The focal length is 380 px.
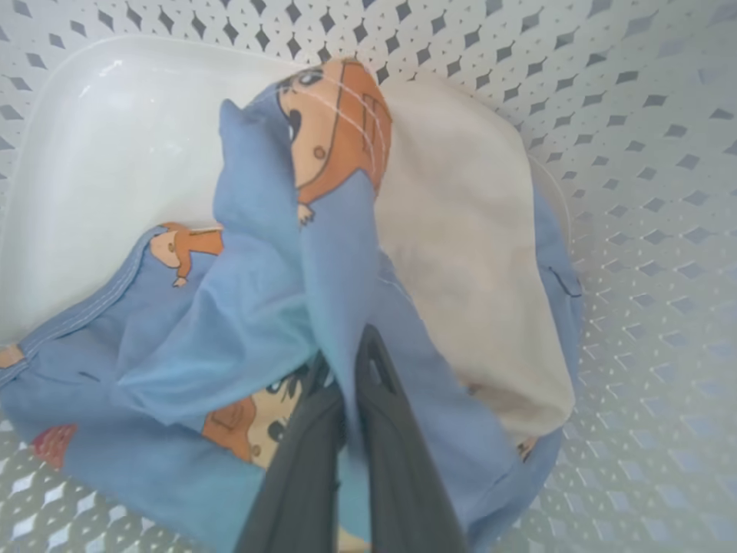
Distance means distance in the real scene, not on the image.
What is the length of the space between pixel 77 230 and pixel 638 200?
0.758 ft

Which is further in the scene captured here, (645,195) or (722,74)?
(645,195)

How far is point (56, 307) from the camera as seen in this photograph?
0.17 m

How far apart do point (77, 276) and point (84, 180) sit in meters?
0.04

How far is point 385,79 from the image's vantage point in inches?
6.12

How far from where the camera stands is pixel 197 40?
152 millimetres

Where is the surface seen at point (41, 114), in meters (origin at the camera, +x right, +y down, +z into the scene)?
(-0.139, -0.069, 0.151)

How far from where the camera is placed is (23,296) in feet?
0.52

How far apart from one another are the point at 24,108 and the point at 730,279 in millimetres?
263

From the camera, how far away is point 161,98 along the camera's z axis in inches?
6.39

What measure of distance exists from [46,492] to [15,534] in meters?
0.02

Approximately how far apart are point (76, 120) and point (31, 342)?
0.10 meters

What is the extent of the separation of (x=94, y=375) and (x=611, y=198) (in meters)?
0.22

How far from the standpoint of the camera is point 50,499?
130 millimetres

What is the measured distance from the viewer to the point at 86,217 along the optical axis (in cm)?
16.5

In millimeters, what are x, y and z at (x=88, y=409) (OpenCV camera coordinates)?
(-114, 55, 150)

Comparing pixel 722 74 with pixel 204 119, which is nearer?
pixel 722 74

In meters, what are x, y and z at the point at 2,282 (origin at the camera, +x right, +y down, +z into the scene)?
(-0.157, 0.003, 0.154)

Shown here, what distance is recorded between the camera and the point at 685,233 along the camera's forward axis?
0.12 m

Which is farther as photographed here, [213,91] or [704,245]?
[213,91]

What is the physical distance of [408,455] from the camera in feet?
0.21
